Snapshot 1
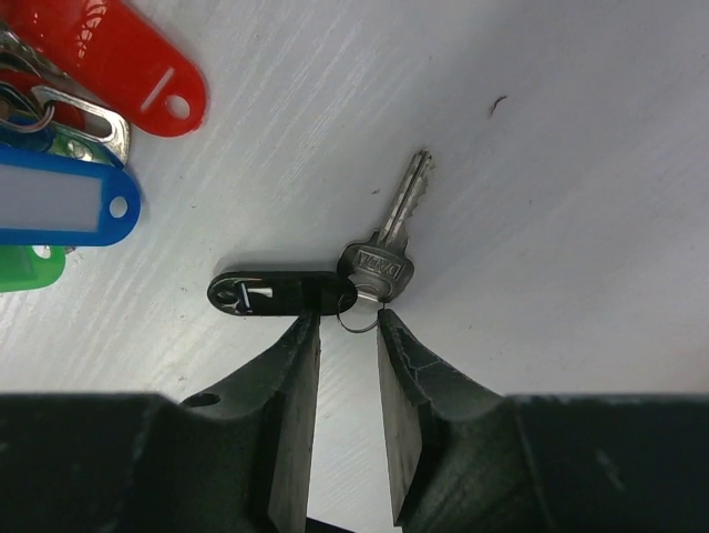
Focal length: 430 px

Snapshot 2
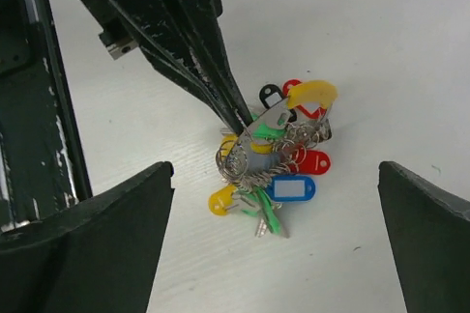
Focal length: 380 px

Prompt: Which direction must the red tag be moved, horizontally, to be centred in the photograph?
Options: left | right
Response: left

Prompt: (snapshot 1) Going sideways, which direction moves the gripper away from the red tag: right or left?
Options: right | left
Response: right

